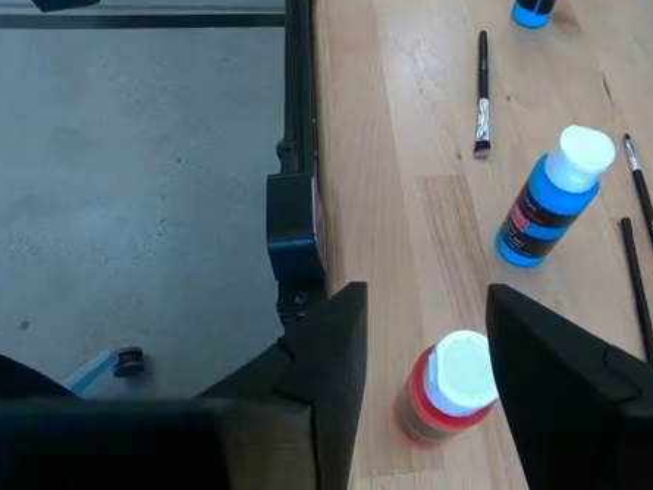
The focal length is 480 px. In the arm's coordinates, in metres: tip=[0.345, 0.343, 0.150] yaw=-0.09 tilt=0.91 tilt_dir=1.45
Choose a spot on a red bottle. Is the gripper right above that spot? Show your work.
Red bottle: at (449, 388)
Going straight down, the gripper lands at: (403, 399)
Error right in the picture ≈ 0.012 m
Error up in the picture ≈ -0.004 m
Picture right, in the arm's axes = (cos(yaw), sin(yaw)) = (cos(-0.09), sin(-0.09)) = (0.996, -0.090)
Picture up, in the arm's axes = (-sin(yaw), cos(yaw)) = (0.090, 0.996)
Move = error right * picture right + error up * picture up = 0.012 * (0.996, -0.090) + (-0.004) * (0.090, 0.996) = (0.012, -0.005) m
New position = tip + move = (0.345, 0.343) + (0.012, -0.005) = (0.357, 0.338) m
Distance to move = sqrt(0.012^2 + (-0.005)^2) = 0.013 m
Lined up (within 0.02 m)? 0.013 < 0.02, so yes
